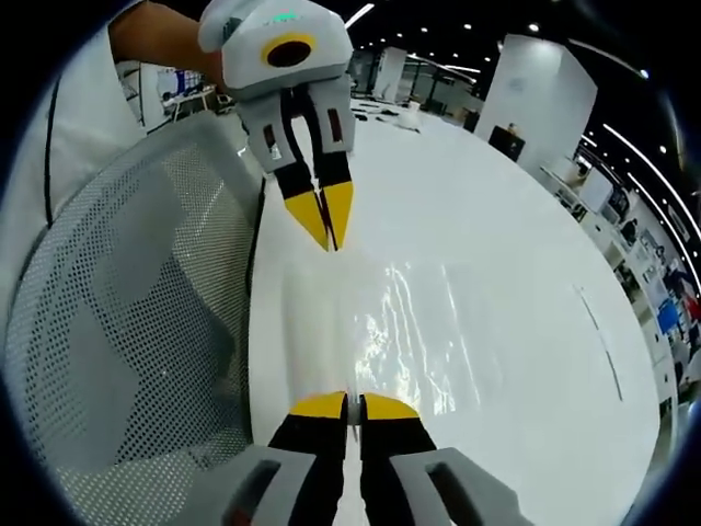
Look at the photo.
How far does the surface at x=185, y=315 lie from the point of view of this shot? 149mm
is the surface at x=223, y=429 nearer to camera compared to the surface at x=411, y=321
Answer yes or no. Yes
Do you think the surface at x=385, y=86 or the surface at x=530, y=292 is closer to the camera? The surface at x=530, y=292
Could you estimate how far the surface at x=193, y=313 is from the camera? 158mm
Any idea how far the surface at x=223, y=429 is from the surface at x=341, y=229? 177mm
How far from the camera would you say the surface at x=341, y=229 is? 158mm
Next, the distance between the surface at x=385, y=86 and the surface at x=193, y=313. 5766mm
